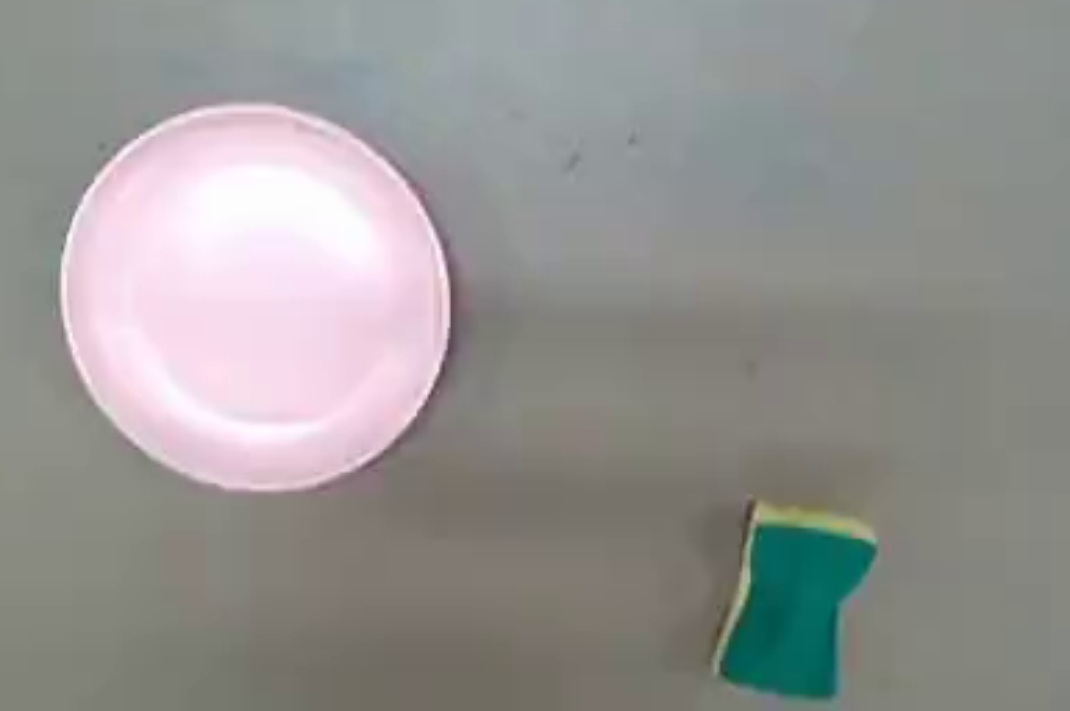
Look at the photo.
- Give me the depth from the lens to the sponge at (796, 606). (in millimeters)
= 591
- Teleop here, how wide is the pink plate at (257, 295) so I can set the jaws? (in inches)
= 7.9
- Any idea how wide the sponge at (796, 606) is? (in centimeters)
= 6.0
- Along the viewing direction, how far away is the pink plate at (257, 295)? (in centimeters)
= 57.0
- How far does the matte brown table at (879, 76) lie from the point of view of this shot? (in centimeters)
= 54.7
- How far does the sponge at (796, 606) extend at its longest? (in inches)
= 4.1
